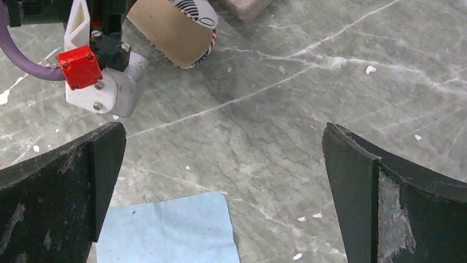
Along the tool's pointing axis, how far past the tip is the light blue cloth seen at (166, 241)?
For the fingertips to be even with the light blue cloth seen at (166, 241), the arm must advance 0.016 metres.
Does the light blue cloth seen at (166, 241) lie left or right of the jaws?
In the photo, the light blue cloth seen at (166, 241) is found to the left of the gripper.
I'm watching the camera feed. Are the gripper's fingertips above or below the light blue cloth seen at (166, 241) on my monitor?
The gripper's fingertips appear above the light blue cloth seen at (166, 241) in the image.
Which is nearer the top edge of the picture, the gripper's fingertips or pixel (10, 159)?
The gripper's fingertips are nearer the top of the picture than pixel (10, 159).
